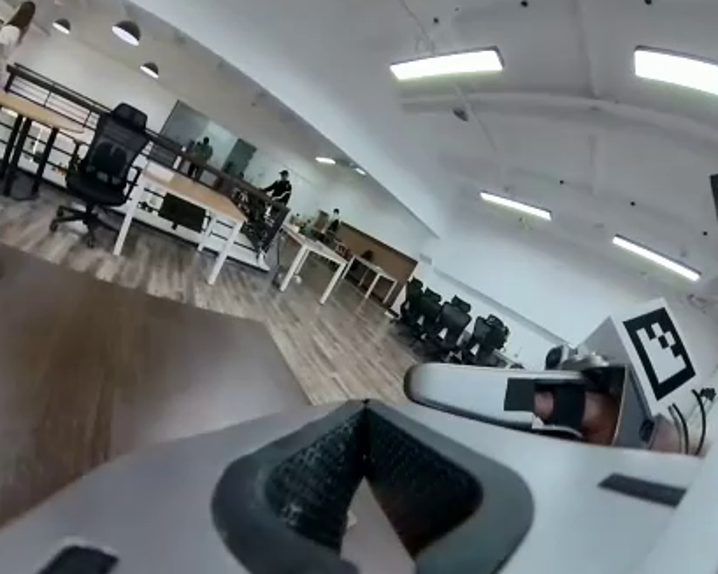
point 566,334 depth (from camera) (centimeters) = 373.5
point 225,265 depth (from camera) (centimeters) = 301.9
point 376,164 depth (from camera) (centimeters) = 398.9
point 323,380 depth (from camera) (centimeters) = 205.3
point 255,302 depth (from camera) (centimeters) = 263.7
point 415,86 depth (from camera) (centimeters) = 315.8
